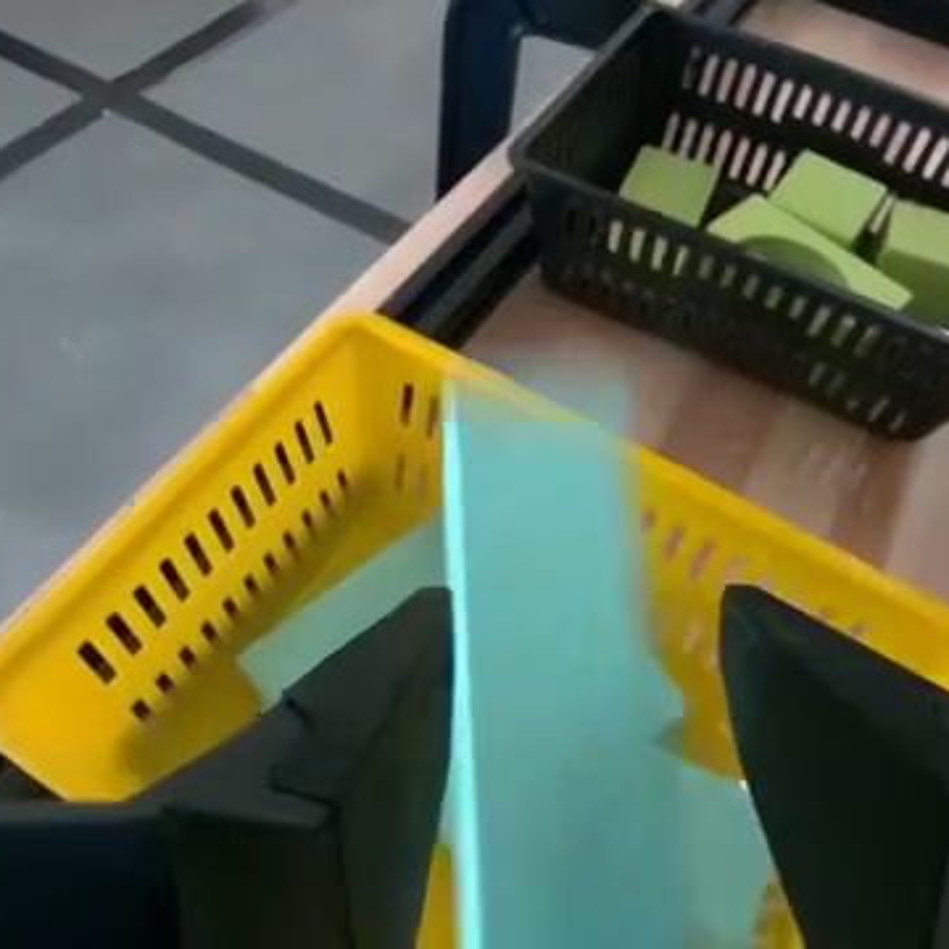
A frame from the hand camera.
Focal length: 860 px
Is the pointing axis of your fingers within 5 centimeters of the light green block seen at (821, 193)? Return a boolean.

False

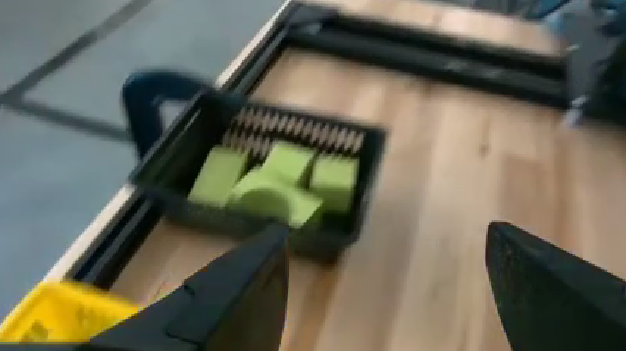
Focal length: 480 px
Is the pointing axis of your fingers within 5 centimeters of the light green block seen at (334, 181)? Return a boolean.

False

